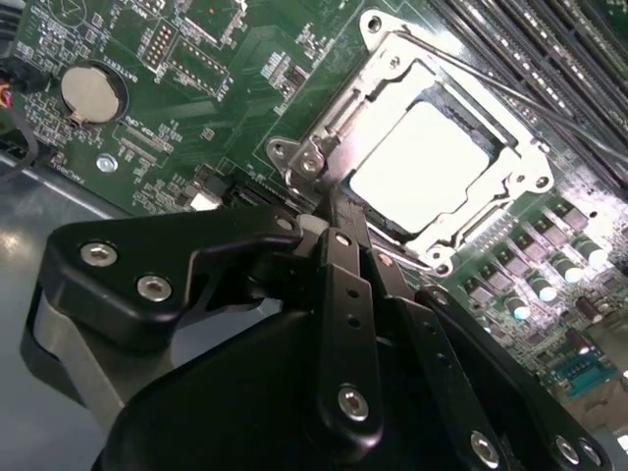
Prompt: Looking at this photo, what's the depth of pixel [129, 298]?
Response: I'd estimate 6.6 cm.

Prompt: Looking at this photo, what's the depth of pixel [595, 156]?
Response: I'd estimate 15.5 cm.

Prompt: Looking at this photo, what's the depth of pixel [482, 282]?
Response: I'd estimate 18.8 cm.

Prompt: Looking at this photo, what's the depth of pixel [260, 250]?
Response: I'd estimate 10.3 cm.

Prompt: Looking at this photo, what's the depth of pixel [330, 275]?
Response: I'd estimate 9.5 cm.

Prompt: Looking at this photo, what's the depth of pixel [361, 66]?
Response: I'd estimate 13.8 cm.

